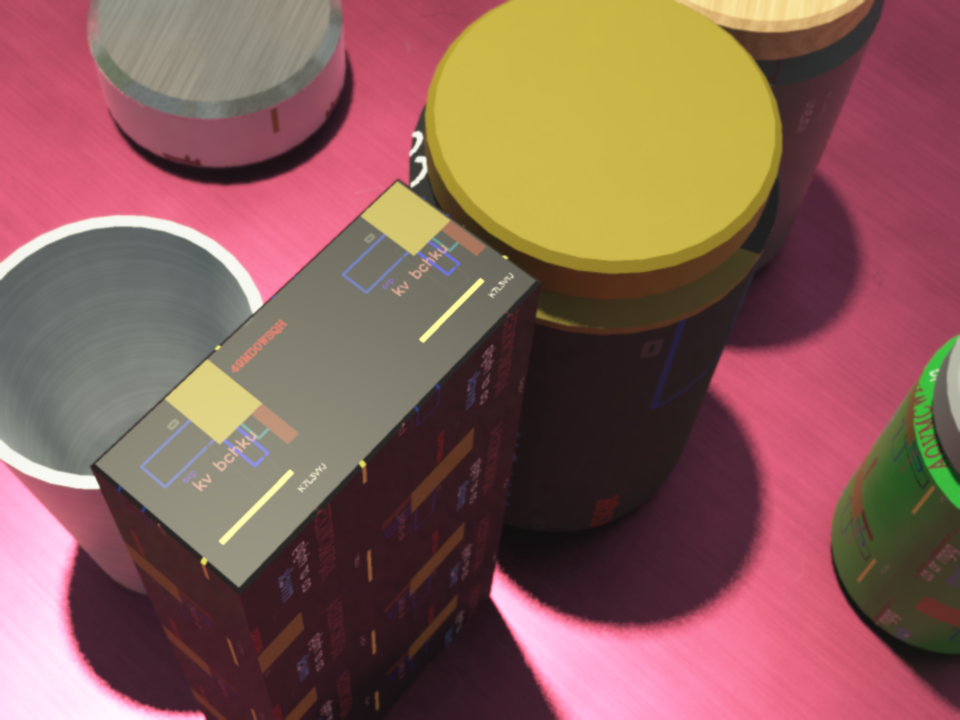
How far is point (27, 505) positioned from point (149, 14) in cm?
16.7

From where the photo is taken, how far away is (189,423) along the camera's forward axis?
26.2cm

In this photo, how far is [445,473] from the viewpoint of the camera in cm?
31.0

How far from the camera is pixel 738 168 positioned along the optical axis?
13.05 inches

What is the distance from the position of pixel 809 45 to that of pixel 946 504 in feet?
0.404

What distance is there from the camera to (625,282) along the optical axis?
32.3 centimetres

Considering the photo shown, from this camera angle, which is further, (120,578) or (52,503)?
(120,578)

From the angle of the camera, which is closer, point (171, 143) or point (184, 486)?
point (184, 486)

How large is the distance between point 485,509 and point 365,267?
10.1 cm

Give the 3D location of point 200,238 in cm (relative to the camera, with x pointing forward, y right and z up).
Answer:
(36.8, -6.9, 3.0)

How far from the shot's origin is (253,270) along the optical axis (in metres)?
0.488

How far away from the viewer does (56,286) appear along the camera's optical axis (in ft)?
1.239

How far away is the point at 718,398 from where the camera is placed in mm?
474

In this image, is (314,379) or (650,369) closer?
(314,379)

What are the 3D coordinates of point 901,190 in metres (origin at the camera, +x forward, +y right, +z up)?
(0.515, 0.147, 0.059)

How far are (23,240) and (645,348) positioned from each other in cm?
24.1

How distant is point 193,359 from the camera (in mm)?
414
